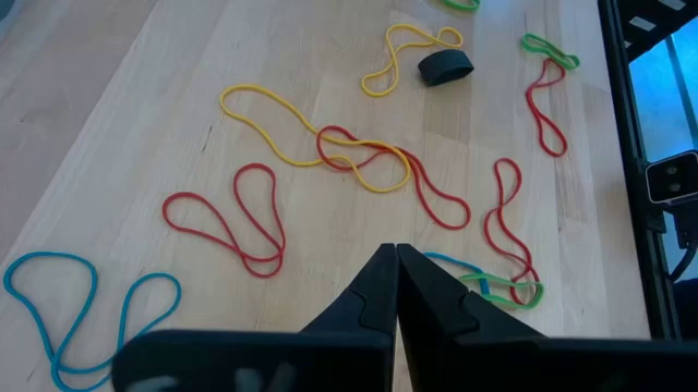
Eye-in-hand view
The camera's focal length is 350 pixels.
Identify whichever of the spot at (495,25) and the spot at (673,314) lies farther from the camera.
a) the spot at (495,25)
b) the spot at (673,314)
a) the spot at (495,25)
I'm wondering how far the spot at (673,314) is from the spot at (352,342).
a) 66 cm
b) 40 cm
b) 40 cm
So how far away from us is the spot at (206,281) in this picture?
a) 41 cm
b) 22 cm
b) 22 cm
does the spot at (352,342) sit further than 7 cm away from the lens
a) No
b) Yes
a) No
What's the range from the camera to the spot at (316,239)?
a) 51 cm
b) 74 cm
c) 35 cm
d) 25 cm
d) 25 cm
